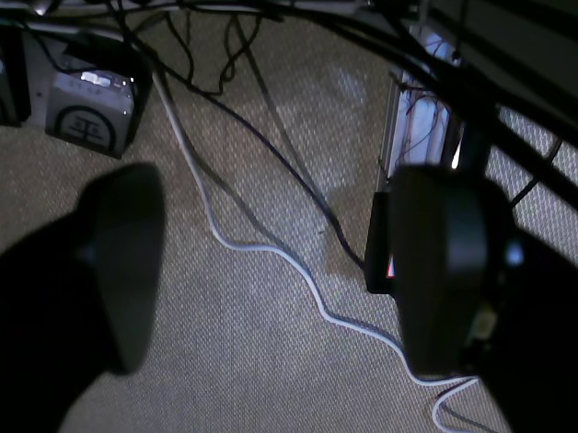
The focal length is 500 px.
<question>Tell me which of the point at x=227, y=310 and the point at x=225, y=66 sits nearer to the lens.</question>
<answer>The point at x=225, y=66.</answer>
<question>Tell me which of the point at x=190, y=200 and the point at x=108, y=432 sits nearer to the lens.</question>
<answer>The point at x=190, y=200.</answer>
<question>What's the camera's distance to the point at x=322, y=214, in cm?</question>
<answer>56 cm.</answer>
<question>Let me know the depth of the point at x=276, y=111. (Unit: cm)</question>
<answer>51 cm.</answer>
<question>How far is the point at x=15, y=187 from me, looking through this camera, in cm?</question>
<answer>56 cm.</answer>
<question>The point at x=108, y=432 to the point at x=190, y=200, how far, in cm?</question>
<answer>41 cm.</answer>
